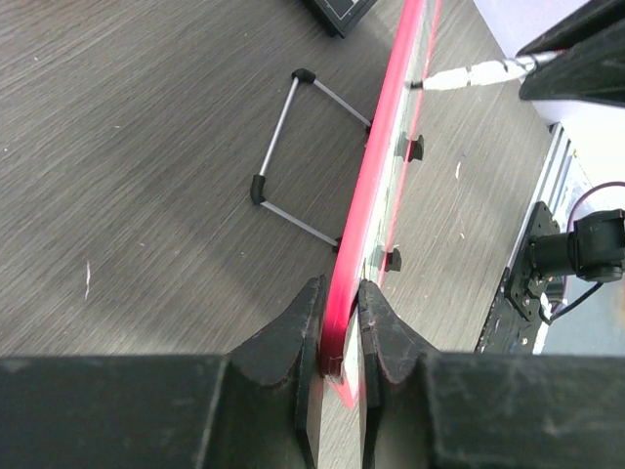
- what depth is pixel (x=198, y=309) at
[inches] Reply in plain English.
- The camera sees pixel (x=198, y=309) at a depth of 13.1 inches.
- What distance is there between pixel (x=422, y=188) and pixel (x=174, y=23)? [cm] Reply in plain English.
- The estimated distance from pixel (x=174, y=23) to pixel (x=422, y=188) is 31.1 centimeters.
